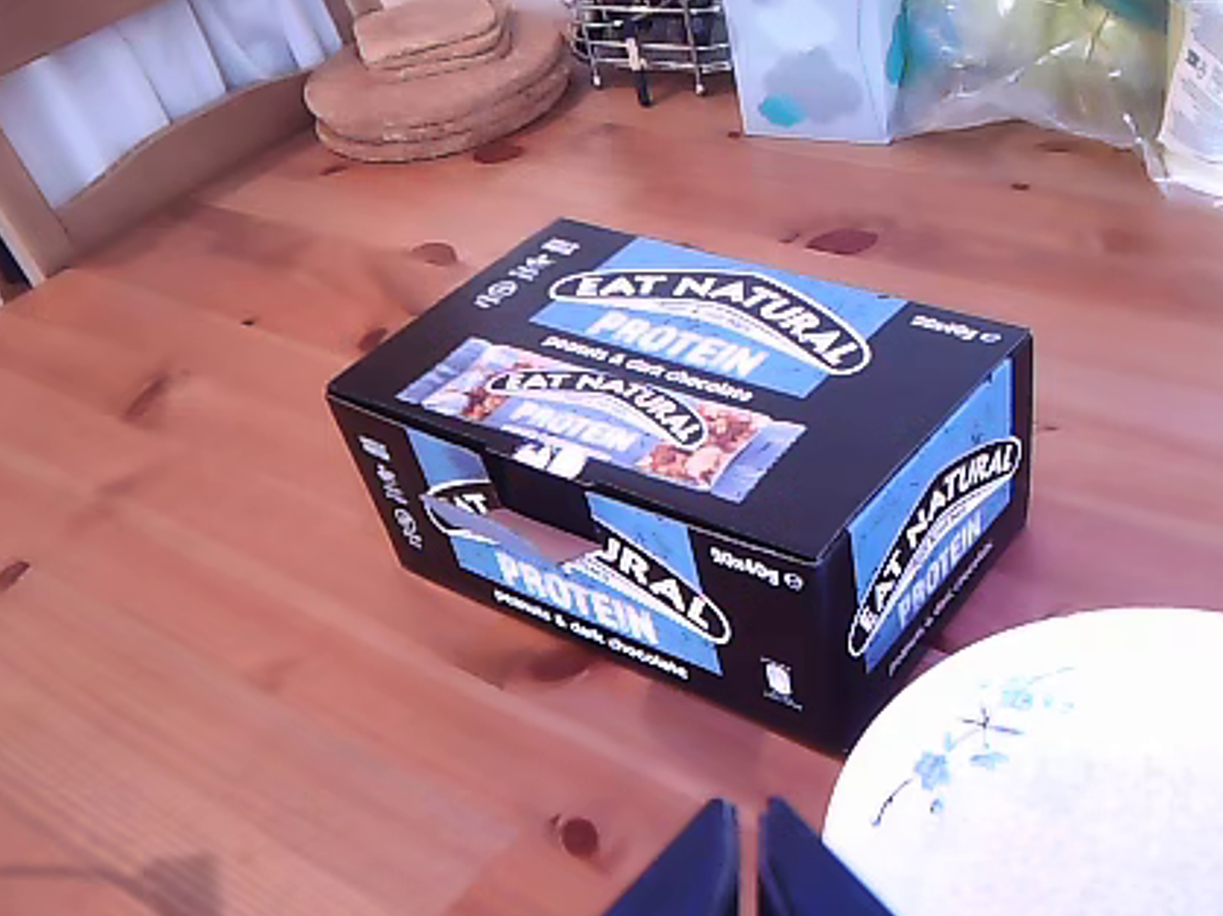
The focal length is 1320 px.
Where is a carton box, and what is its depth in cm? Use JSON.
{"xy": [735, 475], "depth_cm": 42.9}
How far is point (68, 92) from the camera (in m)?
0.884
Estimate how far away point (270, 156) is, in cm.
95.4
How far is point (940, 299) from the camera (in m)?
0.658
